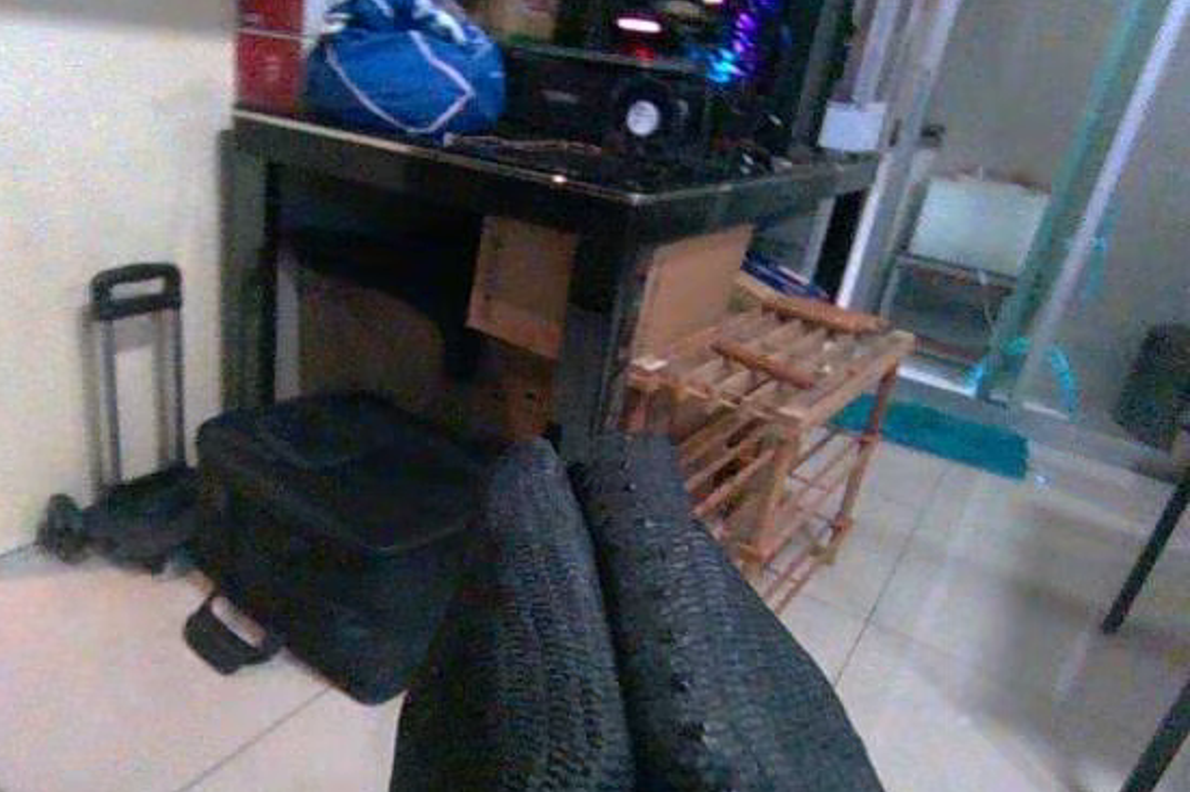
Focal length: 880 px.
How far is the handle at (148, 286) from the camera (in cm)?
130.5
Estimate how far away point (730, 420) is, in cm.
138.5
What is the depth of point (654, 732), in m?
0.060
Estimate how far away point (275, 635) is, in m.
1.137
